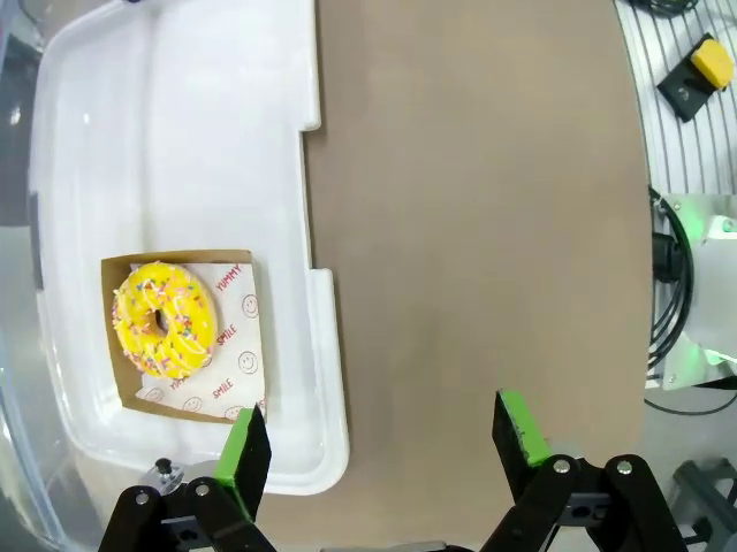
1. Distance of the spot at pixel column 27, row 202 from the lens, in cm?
31 cm, roughly.
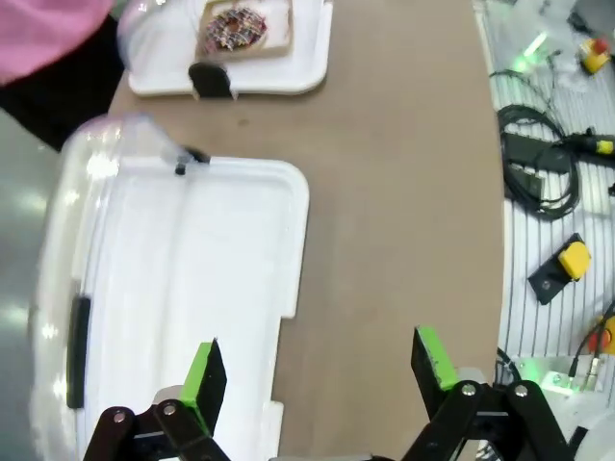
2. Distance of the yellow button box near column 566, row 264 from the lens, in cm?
49 cm, roughly.
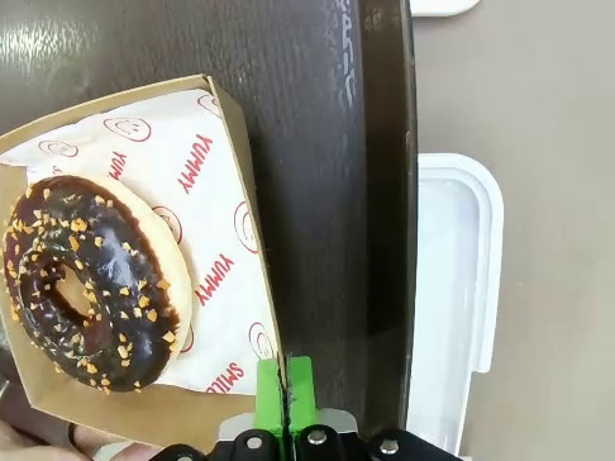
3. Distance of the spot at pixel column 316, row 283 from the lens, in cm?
18 cm, roughly.
